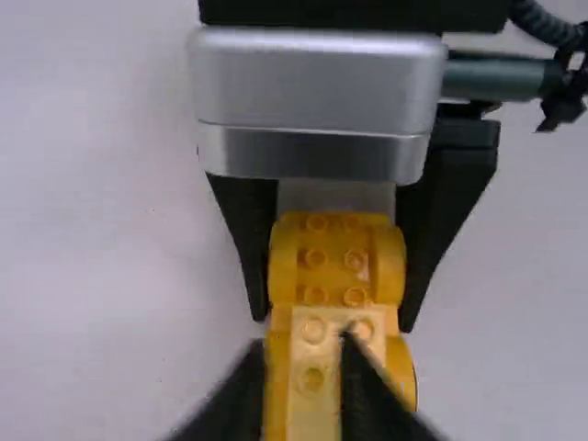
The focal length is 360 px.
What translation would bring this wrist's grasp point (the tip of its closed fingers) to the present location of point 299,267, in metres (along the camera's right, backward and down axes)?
(-0.001, -0.032, -0.019)

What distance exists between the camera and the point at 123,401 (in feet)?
0.495

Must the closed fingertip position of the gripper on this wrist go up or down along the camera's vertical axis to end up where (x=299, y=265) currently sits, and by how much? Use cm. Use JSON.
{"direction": "up", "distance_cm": 2.0}

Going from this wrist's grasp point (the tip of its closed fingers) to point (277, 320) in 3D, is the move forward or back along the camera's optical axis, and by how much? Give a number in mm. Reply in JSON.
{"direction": "forward", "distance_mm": 27}

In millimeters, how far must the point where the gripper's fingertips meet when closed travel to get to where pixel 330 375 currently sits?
17

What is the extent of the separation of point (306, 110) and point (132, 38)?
22.0 cm

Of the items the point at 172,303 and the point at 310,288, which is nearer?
the point at 310,288

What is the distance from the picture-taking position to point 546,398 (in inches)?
6.05

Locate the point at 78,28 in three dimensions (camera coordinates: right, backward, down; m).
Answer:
(-0.157, -0.249, -0.137)

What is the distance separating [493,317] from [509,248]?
0.126 ft

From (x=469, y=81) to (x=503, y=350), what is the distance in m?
0.123

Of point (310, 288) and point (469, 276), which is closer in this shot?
point (310, 288)

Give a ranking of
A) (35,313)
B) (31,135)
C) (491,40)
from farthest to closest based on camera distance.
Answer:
(491,40) > (31,135) > (35,313)

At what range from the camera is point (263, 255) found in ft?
0.463

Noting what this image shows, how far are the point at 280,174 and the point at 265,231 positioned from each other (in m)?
0.052

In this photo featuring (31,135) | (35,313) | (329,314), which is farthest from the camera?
(31,135)

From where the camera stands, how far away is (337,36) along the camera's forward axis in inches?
3.19

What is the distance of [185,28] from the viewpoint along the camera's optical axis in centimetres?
24.9

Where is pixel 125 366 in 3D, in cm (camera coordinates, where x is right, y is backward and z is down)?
(-7.8, -15.7, 6.3)

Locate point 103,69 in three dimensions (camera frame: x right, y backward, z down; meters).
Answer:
(-0.130, -0.232, -0.101)

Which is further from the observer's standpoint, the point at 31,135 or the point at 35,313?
the point at 31,135

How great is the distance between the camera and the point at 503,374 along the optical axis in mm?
157

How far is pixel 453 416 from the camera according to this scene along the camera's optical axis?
15.0 centimetres

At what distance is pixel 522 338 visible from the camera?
16.4 cm

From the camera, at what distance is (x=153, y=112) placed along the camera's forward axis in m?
0.217

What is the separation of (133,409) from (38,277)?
0.265 ft

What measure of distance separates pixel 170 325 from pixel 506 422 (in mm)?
152
